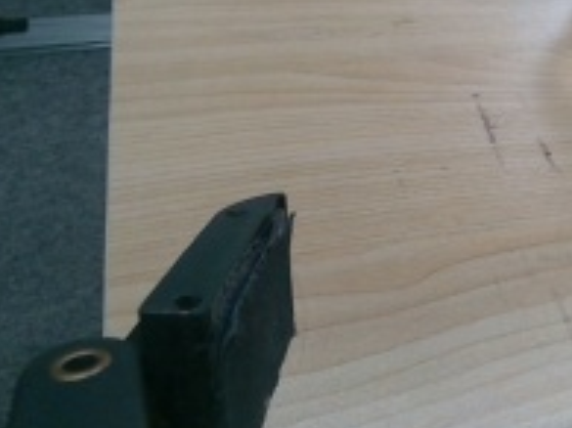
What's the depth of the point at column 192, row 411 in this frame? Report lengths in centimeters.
7.5
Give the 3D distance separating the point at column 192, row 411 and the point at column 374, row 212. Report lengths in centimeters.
16.3
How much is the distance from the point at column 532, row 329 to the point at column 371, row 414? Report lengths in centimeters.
6.0
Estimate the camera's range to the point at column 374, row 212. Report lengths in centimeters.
23.1
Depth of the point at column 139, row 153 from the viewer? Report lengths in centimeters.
25.4
